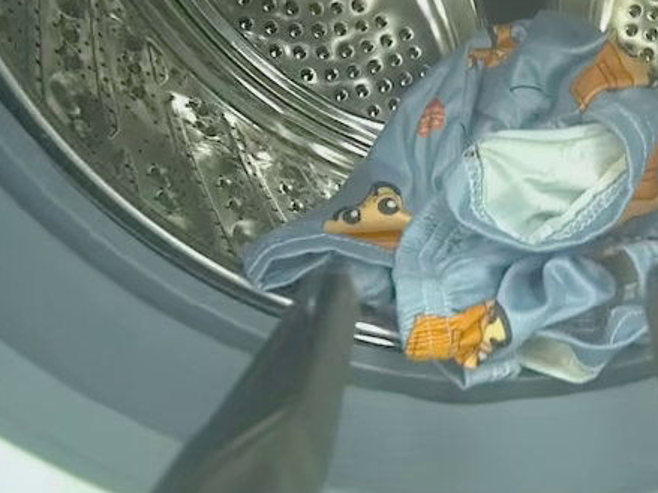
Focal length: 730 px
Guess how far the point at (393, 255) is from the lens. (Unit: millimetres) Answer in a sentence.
It's roughly 274 mm from the lens.
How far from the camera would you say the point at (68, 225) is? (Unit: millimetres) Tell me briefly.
Roughly 246 mm.
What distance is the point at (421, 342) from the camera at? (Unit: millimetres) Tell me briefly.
Approximately 236 mm.
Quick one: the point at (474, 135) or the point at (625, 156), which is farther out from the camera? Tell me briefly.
The point at (474, 135), by depth.
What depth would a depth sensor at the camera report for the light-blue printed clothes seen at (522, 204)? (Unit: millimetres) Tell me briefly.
Estimated at 246 mm.
